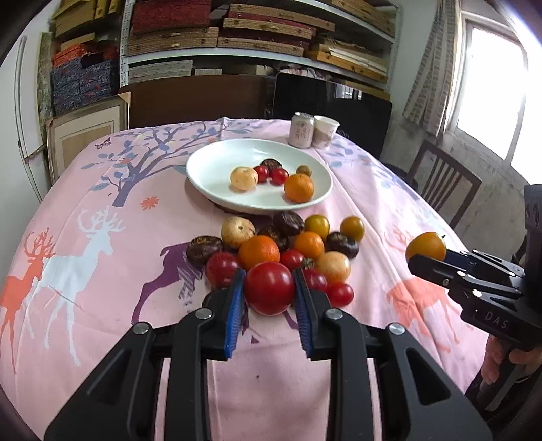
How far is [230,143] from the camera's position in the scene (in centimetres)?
42.2

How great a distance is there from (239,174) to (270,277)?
0.236 metres

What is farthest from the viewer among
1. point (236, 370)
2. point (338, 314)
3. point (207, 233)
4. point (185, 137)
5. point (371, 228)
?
point (185, 137)

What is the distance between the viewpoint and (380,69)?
109.5 centimetres

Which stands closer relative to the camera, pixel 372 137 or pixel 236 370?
pixel 236 370

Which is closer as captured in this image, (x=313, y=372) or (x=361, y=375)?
(x=361, y=375)

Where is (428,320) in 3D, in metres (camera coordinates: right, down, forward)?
(0.208, 0.125, 0.187)

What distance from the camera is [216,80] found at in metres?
0.965

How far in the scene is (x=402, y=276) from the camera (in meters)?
0.245

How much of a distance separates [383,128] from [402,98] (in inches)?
13.51

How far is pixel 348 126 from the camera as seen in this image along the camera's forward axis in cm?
127.0

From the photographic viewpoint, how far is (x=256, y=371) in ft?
0.488

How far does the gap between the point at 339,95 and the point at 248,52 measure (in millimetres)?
639

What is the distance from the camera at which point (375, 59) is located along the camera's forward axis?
1.055 meters

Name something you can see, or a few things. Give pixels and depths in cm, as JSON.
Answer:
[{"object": "paper cup", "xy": [325, 131], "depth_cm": 51.0}, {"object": "red tomato", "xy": [269, 287], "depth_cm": 10.2}, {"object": "white plate", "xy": [210, 170], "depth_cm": 36.4}, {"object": "wooden chair", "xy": [444, 180], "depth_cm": 67.7}, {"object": "drink can", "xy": [301, 135], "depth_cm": 51.1}]

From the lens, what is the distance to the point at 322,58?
3.203ft

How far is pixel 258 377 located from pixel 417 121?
1.663 meters

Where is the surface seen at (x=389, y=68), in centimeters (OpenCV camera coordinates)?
(99.7, -126.6, 112.9)
